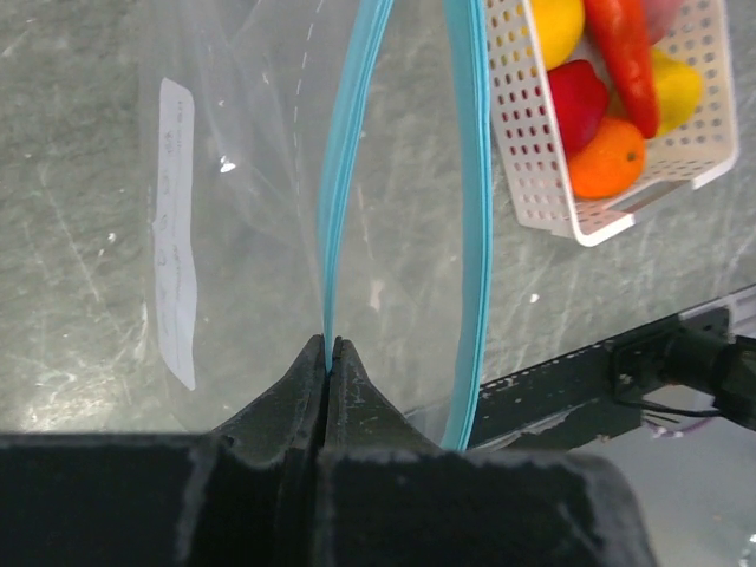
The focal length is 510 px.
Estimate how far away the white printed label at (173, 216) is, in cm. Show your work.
Physical span ≈ 21.6 cm
Edges: (172, 82), (176, 376)
Apparent span = sqrt((176 - 172)^2 + (376 - 82)^2) = 294 px
Distance from the camera = focal length * physical span / apparent span = 510 * 21.6 / 294 = 37.5 cm
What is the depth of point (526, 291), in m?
0.512
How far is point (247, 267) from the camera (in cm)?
39.9
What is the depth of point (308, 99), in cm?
38.7
